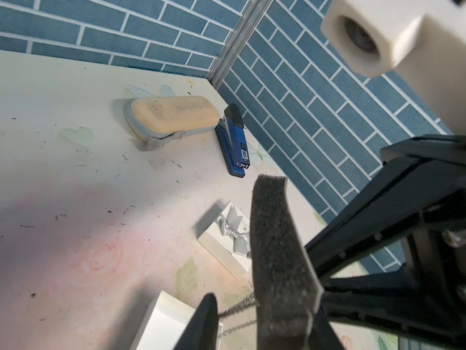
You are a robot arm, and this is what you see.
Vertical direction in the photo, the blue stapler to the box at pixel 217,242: down.
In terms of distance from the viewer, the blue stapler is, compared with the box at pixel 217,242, farther.
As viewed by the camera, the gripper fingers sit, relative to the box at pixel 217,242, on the right.
